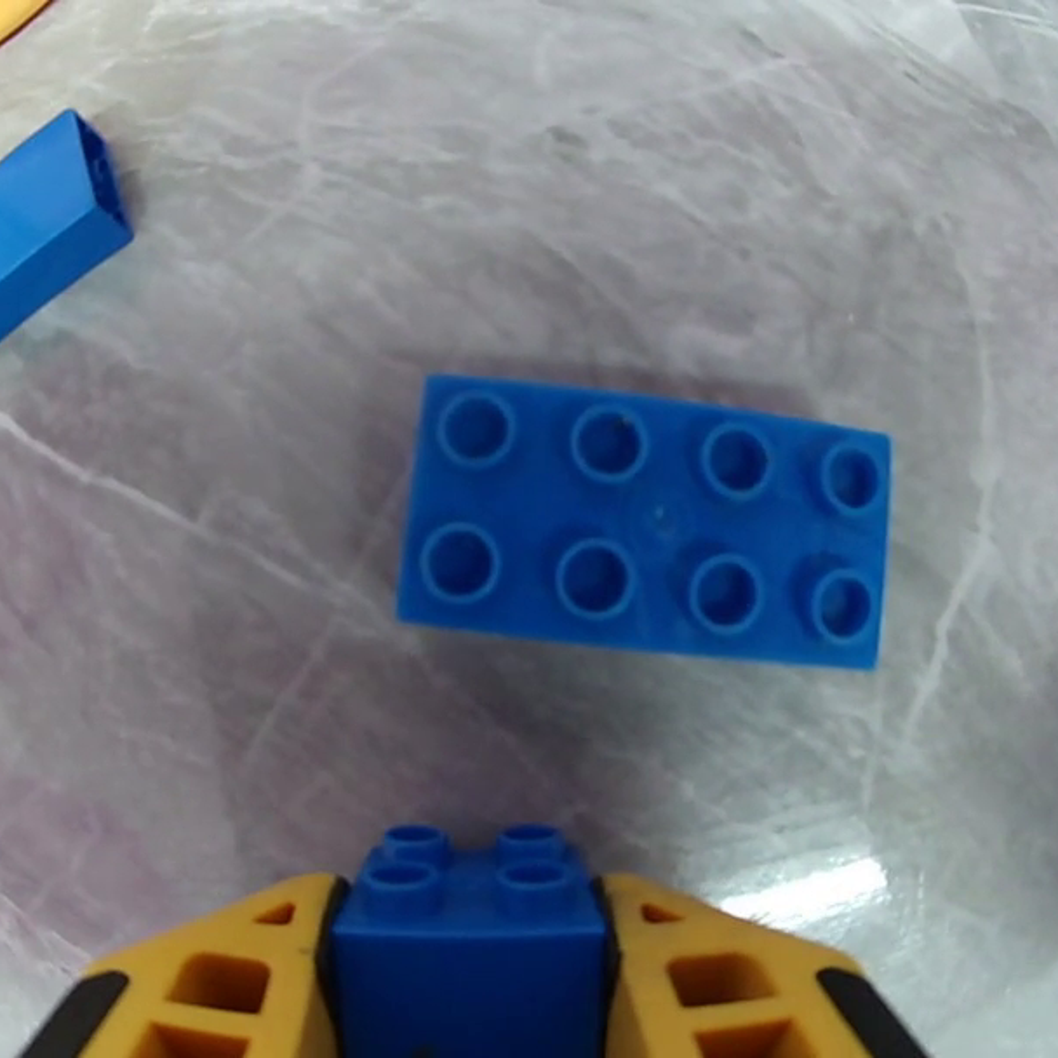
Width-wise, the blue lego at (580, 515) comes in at 0.031 m.
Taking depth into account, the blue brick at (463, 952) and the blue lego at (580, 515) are 0.052 m apart.
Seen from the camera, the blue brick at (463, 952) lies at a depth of 0.070 m.
